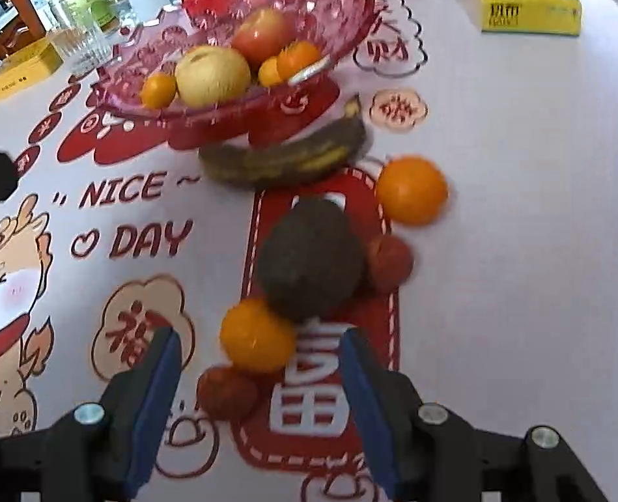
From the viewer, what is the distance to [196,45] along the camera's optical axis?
399 millimetres

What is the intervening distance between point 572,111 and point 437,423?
13.06 inches

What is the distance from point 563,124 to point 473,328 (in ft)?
0.67

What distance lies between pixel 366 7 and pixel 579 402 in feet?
1.09

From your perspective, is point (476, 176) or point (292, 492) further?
point (476, 176)

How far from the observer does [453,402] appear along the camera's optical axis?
19.1 centimetres

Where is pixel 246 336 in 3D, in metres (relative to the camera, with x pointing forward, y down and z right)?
(0.195, 0.043, -0.031)

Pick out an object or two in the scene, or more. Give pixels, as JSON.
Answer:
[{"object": "pink glass fruit bowl", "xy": [343, 7]}]

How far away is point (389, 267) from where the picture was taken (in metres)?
0.22

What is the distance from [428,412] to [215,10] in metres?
0.47

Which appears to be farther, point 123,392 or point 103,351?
point 103,351

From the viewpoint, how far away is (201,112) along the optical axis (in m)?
0.25

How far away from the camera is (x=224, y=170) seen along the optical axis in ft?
0.91

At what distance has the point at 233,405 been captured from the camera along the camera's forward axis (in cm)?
19.0

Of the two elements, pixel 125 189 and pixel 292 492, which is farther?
pixel 125 189

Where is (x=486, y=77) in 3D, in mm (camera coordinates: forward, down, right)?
(321, -158, 170)

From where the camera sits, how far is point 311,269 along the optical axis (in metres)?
0.20

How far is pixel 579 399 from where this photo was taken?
17.4cm
